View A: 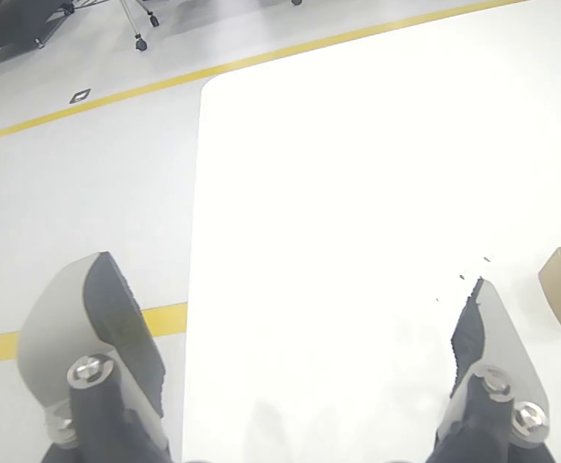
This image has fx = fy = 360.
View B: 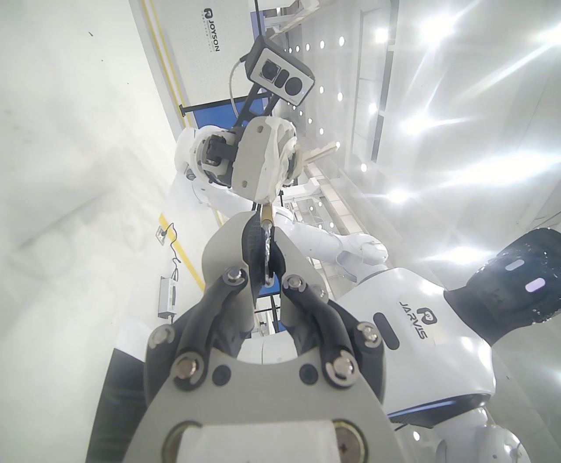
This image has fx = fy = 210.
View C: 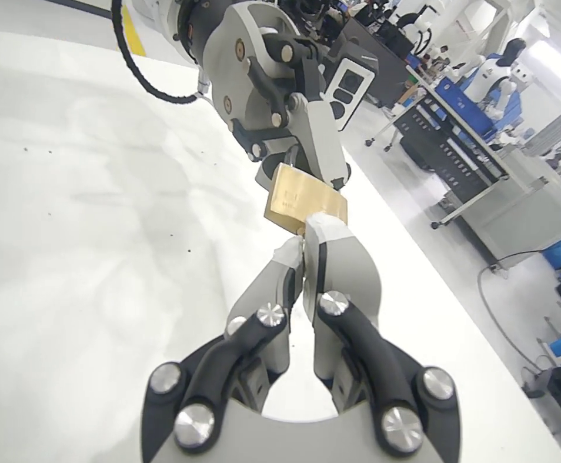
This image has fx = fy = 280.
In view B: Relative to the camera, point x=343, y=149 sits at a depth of 617 centimeters.
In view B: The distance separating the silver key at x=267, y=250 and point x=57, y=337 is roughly 24 centimeters.
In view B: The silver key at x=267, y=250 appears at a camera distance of 12 centimeters.
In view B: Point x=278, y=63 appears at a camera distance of 19 centimeters.
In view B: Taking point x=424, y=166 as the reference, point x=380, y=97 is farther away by 60 centimeters.
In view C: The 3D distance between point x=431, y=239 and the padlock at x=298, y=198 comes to 249 centimeters.
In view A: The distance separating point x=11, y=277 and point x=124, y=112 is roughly 103 centimeters.
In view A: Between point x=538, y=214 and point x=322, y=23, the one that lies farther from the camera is point x=322, y=23.
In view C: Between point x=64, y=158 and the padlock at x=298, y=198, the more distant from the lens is point x=64, y=158.
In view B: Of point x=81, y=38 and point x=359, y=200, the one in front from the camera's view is point x=81, y=38.
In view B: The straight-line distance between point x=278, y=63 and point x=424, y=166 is 459 centimeters.
